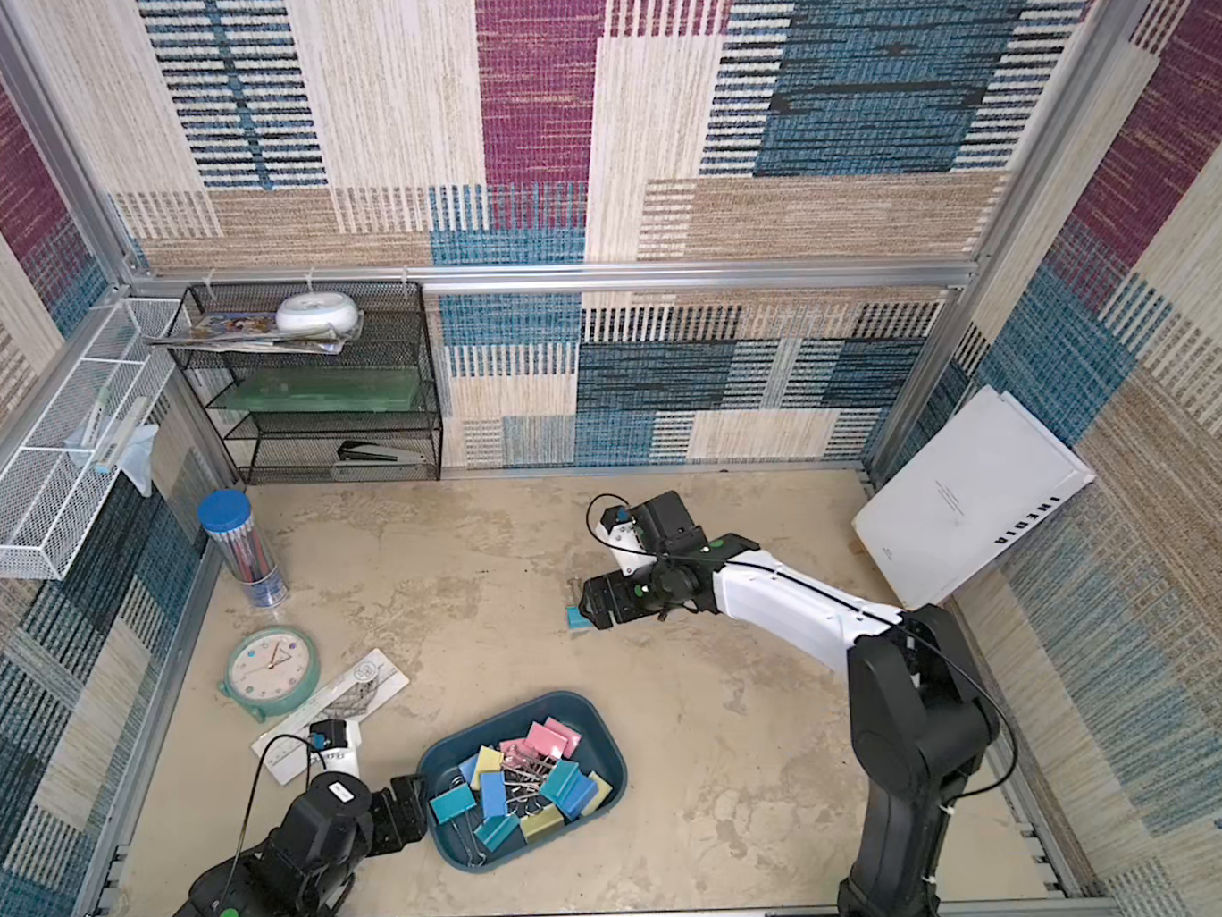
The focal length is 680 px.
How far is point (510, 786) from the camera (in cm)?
84.7
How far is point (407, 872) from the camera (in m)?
0.817
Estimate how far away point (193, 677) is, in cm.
98.2
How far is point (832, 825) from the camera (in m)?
0.847
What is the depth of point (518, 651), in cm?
100.1
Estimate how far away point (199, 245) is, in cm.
92.5
